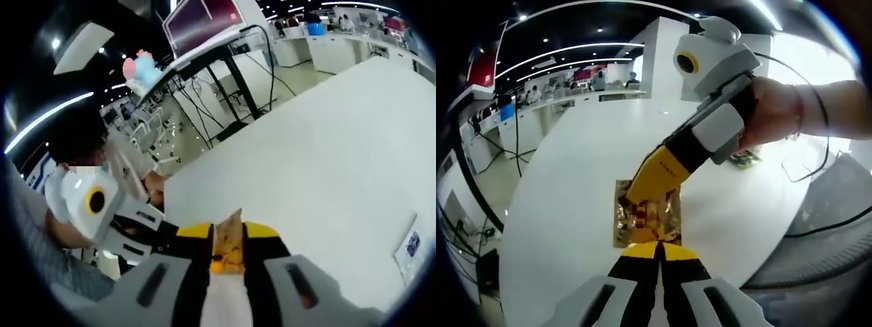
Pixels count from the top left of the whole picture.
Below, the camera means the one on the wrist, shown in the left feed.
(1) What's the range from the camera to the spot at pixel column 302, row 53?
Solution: 231.8 cm
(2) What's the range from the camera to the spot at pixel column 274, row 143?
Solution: 21.8 cm
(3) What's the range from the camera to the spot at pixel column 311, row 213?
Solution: 12.2 cm
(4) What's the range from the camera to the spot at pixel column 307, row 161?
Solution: 16.6 cm
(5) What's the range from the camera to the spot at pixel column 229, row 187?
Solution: 20.2 cm
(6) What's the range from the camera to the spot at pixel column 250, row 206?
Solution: 16.6 cm
